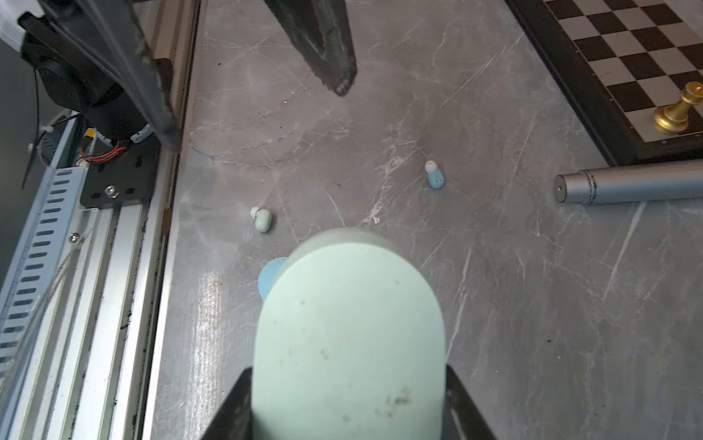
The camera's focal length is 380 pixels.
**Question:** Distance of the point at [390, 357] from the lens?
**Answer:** 8.0 cm

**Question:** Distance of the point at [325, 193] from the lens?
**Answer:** 39.3 cm

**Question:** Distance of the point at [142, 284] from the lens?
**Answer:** 36.0 cm

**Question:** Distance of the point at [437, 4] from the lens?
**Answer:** 51.5 cm

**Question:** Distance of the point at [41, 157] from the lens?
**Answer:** 42.2 cm

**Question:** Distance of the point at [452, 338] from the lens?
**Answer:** 33.2 cm

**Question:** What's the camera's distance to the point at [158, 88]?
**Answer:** 9.3 cm

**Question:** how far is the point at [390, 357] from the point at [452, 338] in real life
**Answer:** 27.1 cm

